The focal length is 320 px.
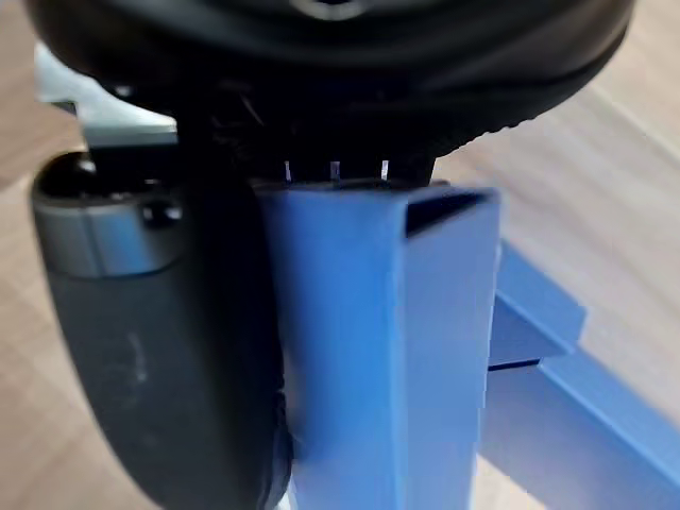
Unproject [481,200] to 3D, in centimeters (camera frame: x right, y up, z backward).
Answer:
(2.9, 1.3, -6.9)

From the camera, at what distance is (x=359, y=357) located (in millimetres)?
65

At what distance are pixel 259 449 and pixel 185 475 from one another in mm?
15

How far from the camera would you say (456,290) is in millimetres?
67

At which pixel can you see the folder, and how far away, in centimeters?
[392, 351], 6.2 centimeters

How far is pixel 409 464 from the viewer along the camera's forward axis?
0.240 ft

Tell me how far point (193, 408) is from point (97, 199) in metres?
0.039

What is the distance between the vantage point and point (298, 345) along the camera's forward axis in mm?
74

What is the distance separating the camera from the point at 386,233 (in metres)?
0.055

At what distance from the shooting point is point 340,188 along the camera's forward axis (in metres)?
0.061

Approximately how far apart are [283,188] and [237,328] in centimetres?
2.9

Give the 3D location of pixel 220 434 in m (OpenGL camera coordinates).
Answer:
(-0.025, -0.034, -0.063)

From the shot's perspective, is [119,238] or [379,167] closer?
[119,238]

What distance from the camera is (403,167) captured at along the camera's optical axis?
0.077 m

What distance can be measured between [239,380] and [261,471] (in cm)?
2.7

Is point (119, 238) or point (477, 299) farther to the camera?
point (477, 299)

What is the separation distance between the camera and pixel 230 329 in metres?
0.060
